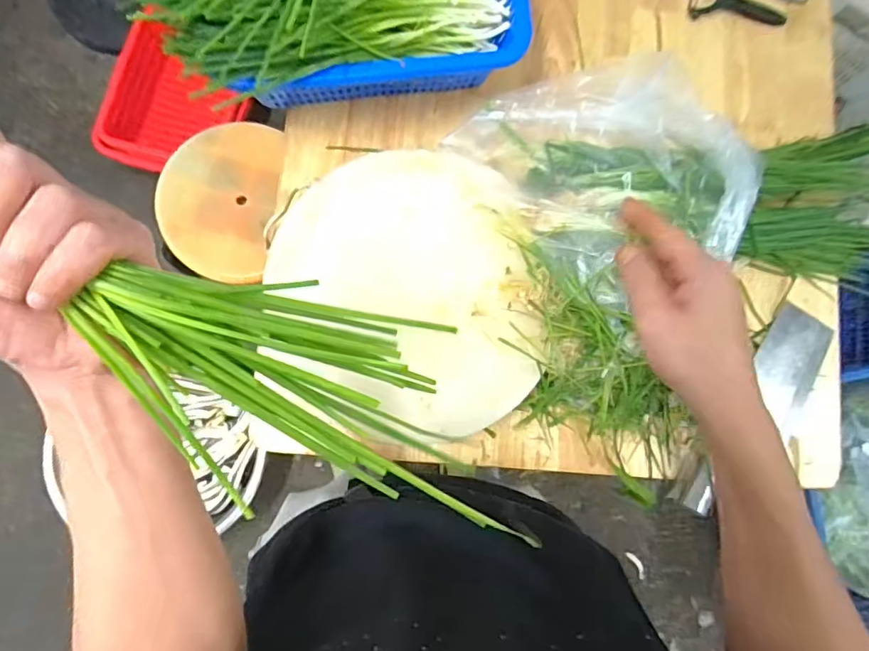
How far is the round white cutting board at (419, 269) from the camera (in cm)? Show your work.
Edge pixels: (437, 150), (437, 435)
Physical span ≈ 34.5 cm
Span in the image = 435 - 150 = 285 px
Focal length ≈ 520 px
Depth = focal length * physical span / span in the image = 520 * 34.5 / 285 = 62.9 cm
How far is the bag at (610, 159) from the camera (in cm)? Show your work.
Edge pixels: (551, 79), (730, 260)
Physical span ≈ 32.1 cm
Span in the image = sqrt((730 - 551)^2 + (260 - 79)^2) = 255 px
Depth = focal length * physical span / span in the image = 520 * 32.1 / 255 = 65.5 cm
